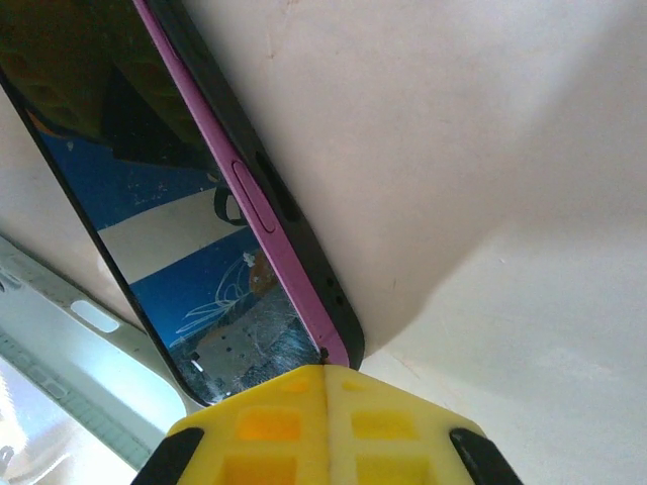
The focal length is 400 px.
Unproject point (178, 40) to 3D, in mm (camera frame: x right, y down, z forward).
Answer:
(-30, -42, 82)

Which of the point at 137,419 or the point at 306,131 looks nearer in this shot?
the point at 306,131

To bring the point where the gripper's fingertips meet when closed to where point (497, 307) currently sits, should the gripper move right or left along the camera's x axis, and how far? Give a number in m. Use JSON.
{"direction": "right", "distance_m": 0.036}

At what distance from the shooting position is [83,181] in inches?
4.40

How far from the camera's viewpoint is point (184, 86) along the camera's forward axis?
0.272ft

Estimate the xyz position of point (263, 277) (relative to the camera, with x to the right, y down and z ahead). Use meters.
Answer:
(-0.014, 0.009, 0.099)

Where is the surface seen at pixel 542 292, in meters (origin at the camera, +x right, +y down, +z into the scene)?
(0.044, 0.010, 0.078)

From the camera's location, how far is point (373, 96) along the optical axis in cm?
8.0

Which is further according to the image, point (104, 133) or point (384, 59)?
point (104, 133)

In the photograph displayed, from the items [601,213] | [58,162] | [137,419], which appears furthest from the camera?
[137,419]

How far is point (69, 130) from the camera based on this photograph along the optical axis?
0.106 meters

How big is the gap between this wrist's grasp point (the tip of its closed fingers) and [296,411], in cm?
2.4

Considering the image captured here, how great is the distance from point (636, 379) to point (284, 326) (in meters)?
0.074

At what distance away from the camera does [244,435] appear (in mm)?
65

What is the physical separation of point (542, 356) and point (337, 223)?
5.2 cm

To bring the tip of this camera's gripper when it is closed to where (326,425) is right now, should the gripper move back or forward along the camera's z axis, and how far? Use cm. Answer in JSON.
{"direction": "back", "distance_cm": 2.9}

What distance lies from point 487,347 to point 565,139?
46 millimetres

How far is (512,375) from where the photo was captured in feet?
0.286

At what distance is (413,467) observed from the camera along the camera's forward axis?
6.0 cm

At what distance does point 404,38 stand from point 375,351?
0.072 metres

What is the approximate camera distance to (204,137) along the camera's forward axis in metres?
0.084

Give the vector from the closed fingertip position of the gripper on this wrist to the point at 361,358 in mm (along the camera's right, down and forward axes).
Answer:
(9, -4, 7)

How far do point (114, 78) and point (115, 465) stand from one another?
0.674 ft

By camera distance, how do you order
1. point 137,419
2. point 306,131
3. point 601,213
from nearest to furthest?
1. point 601,213
2. point 306,131
3. point 137,419

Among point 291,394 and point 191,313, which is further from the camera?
point 191,313

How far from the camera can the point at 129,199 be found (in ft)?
0.355
